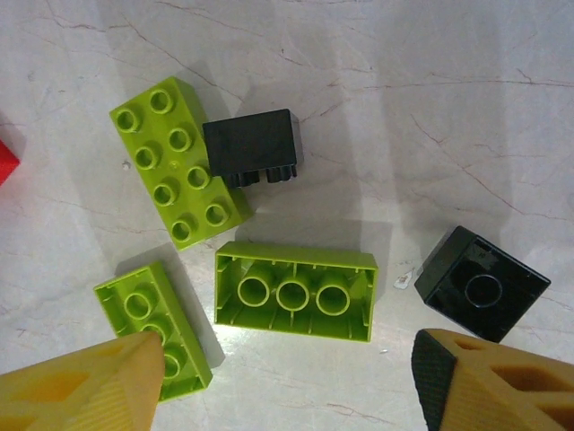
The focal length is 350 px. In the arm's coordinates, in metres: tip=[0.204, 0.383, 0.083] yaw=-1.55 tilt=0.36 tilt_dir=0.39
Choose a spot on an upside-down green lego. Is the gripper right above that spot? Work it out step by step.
Upside-down green lego: pixel (296, 289)
Where the gripper would land: (304, 289)
Offset right in the image ≈ -0.004 m
Offset up in the image ≈ -0.003 m
Image right, in the arm's axes = (cos(yaw), sin(yaw)) = (cos(-1.55), sin(-1.55)) = (0.021, -1.000)
Image up, in the arm's axes = (-sin(yaw), cos(yaw)) = (1.000, 0.021)
Move = offset right × image right + offset up × image up = -0.004 × (0.021, -1.000) + (-0.003) × (1.000, 0.021) = (-0.003, 0.004) m
New position = tip + move = (0.204, 0.383) + (-0.003, 0.004) = (0.201, 0.387) m
Length of the move = √((-0.003)² + 0.004²) = 0.005 m
Lined up (within 0.02 m)? 0.005 < 0.02, so yes
